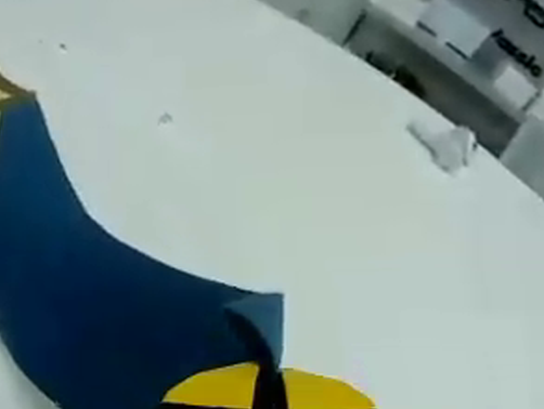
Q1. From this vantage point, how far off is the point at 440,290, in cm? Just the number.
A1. 45.8

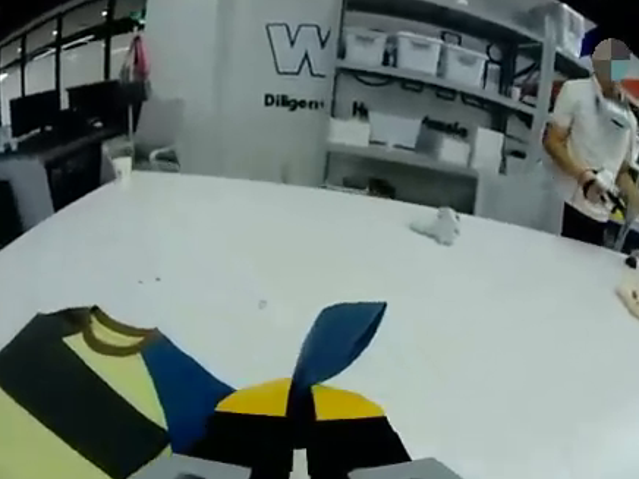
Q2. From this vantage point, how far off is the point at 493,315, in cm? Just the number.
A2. 52.5

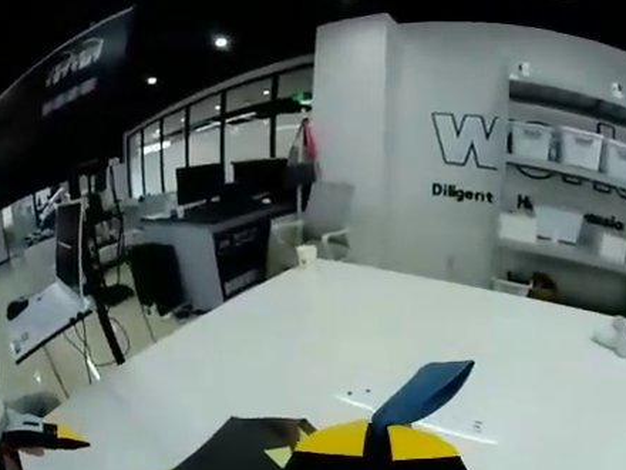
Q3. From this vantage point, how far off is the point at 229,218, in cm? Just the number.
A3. 230.0

